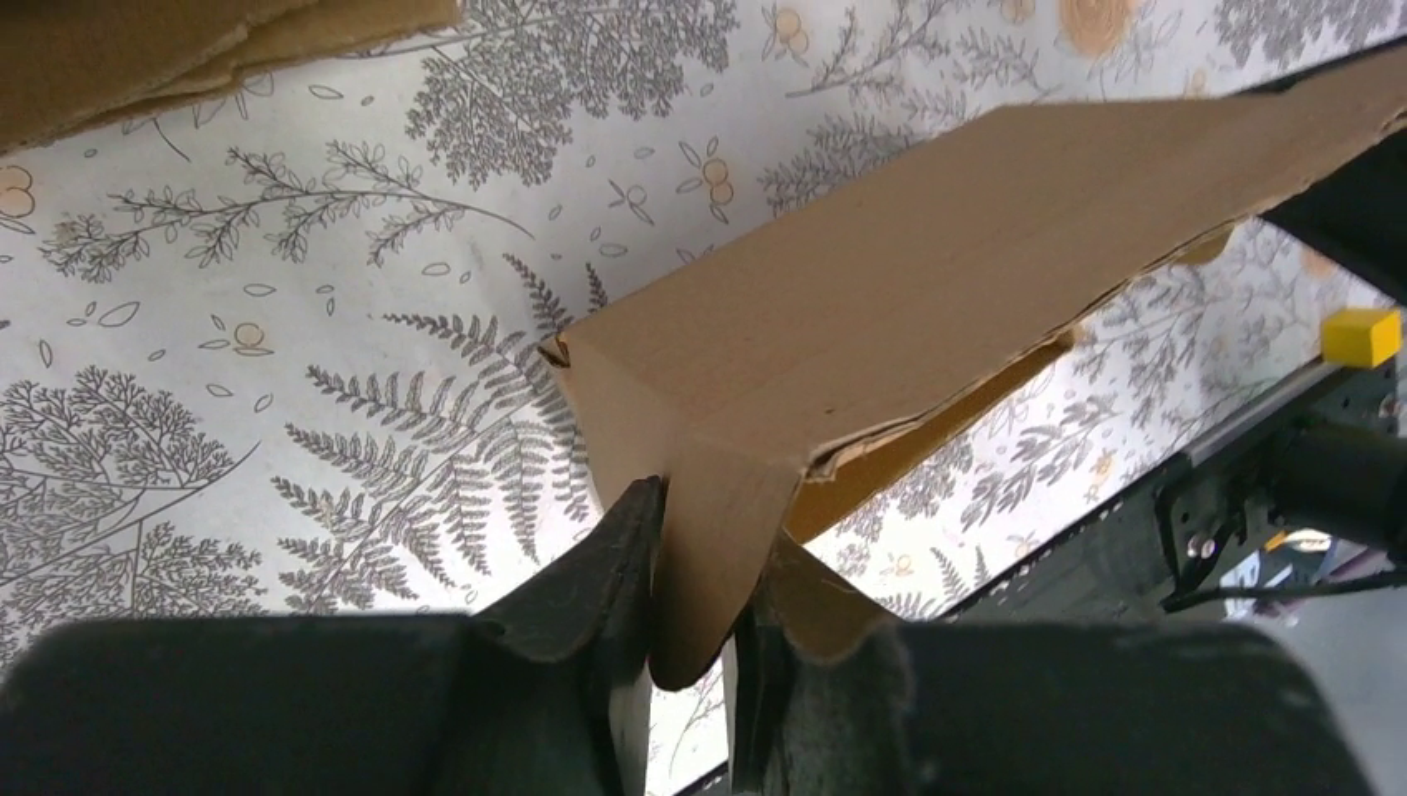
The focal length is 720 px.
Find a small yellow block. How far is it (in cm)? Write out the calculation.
Pixel: (1361, 332)
Opposite edges: (1361, 309), (1361, 367)
Apparent span = 367 - 309 = 58 px
Actual span ~ 3.3 cm
Depth = focal length * actual span / apparent span = 720 * 3.3 / 58 = 41.0 cm
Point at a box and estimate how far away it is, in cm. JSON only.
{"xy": [769, 380], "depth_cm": 13.2}
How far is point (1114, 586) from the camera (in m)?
0.388
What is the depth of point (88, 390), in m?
0.204
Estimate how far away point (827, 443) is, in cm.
10.7
